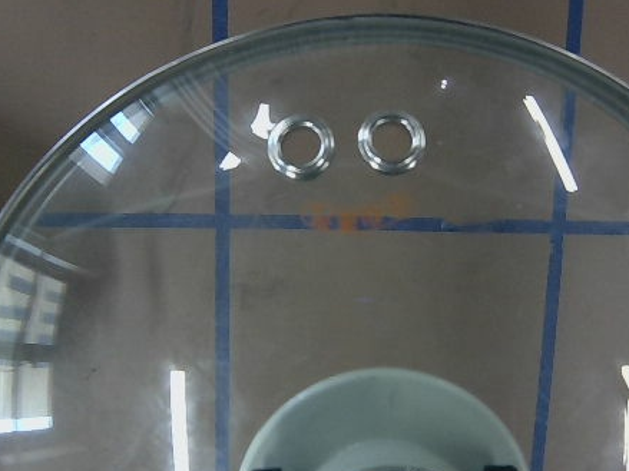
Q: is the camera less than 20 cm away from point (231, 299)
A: No.
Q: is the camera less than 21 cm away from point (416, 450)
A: Yes.
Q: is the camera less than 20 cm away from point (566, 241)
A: No.
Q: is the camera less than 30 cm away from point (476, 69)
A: Yes.
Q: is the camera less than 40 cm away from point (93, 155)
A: Yes.
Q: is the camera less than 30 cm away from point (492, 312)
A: No.
